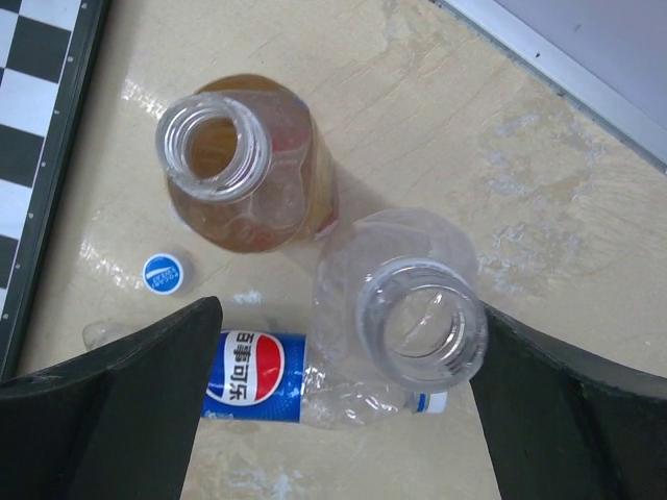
Measured in 3D, the distance from the chessboard at <49, 36> to the blue cap at <163, 273> is 169 millimetres.
The real width of the blue cap at <163, 273> is roughly 29 millimetres.
By my estimate, the chessboard at <49, 36> is 264 millimetres from the camera.
